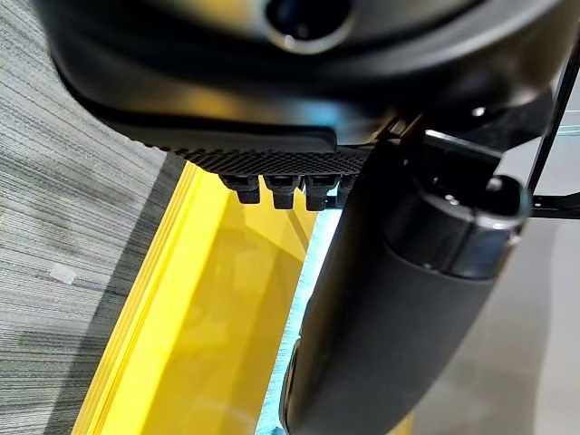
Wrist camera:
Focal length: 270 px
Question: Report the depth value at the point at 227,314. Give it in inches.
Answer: The depth is 26.1 inches.

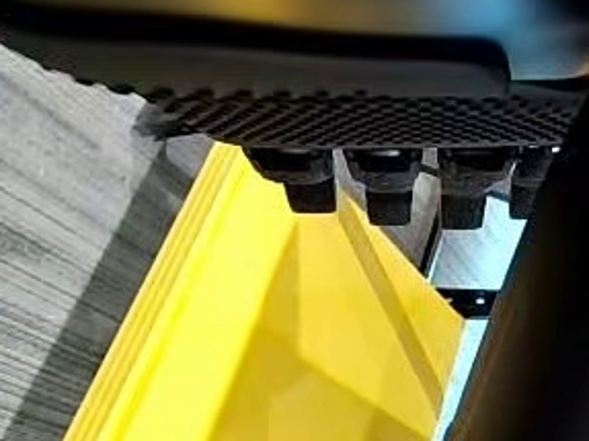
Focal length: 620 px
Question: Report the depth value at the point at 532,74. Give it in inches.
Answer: The depth is 2.5 inches.

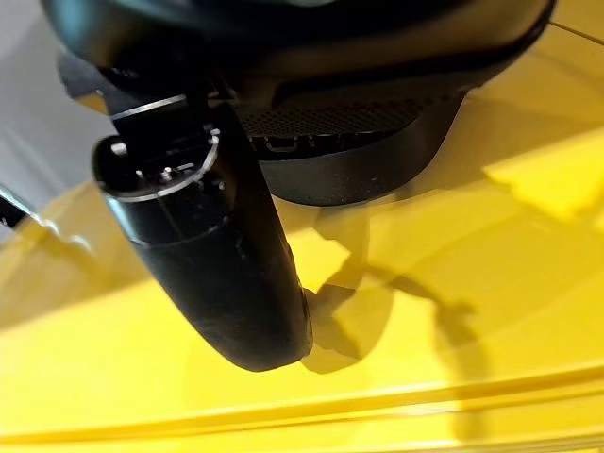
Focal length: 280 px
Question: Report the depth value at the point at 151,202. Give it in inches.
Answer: The depth is 2.2 inches.

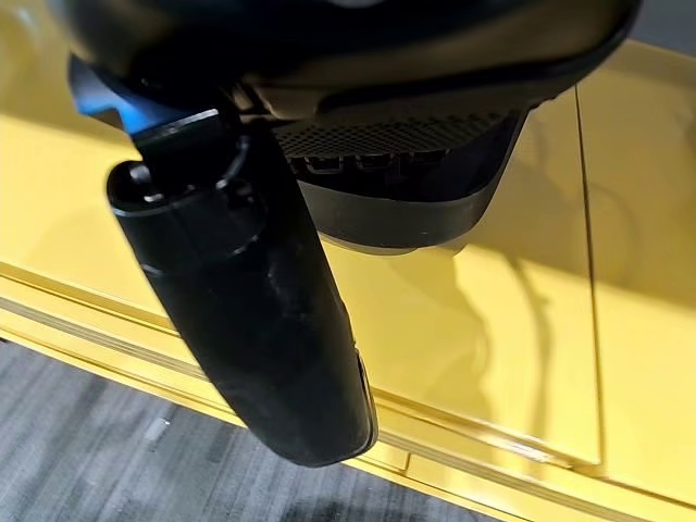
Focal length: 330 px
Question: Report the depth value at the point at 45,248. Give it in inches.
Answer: The depth is 7.2 inches.

